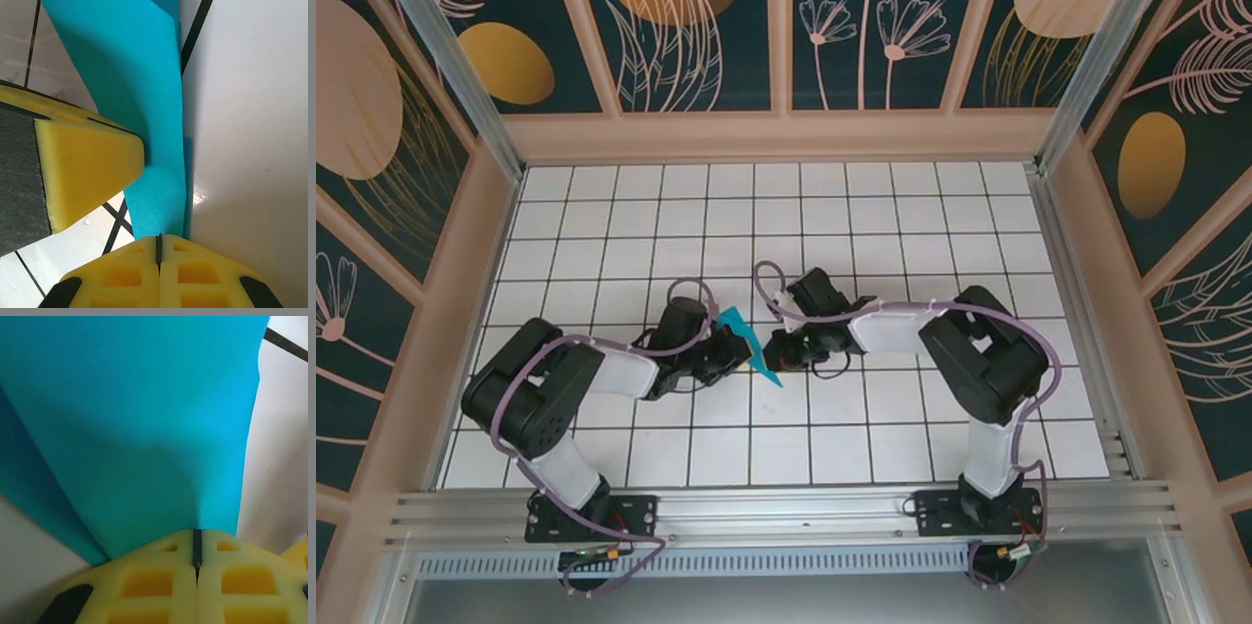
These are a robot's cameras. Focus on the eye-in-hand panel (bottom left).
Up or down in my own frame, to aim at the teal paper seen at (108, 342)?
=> up
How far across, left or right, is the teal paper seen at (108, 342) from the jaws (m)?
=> left 0.017 metres
